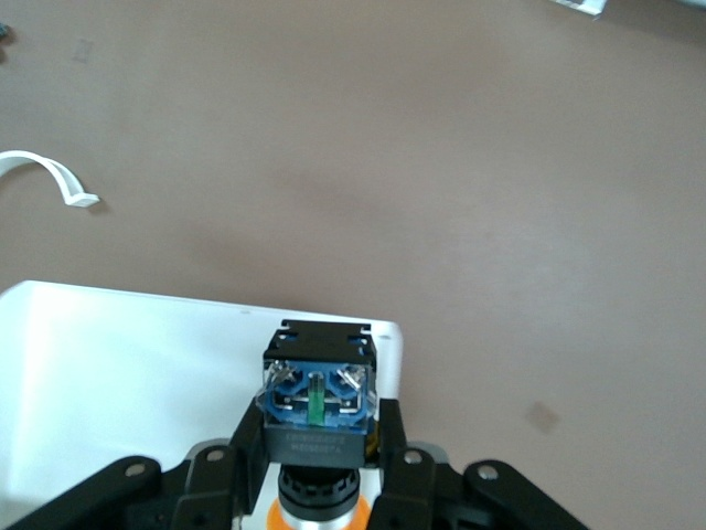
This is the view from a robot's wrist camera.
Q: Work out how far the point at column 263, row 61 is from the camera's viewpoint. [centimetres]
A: 50.3
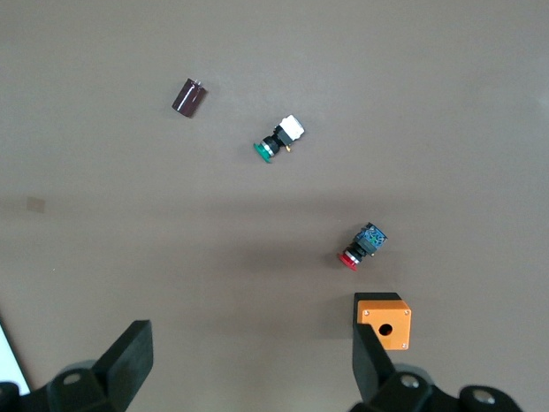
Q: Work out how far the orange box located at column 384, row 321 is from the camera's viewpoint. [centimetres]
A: 53.7
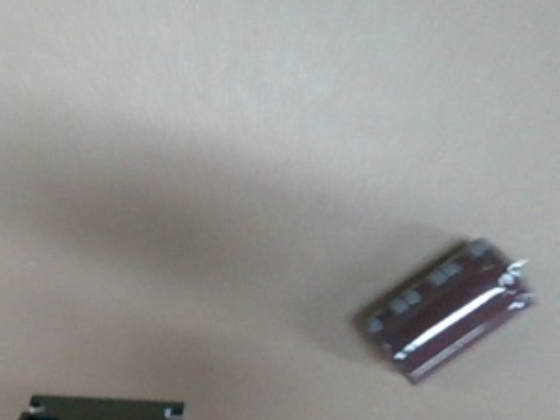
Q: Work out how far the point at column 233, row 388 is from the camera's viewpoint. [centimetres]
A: 28.3
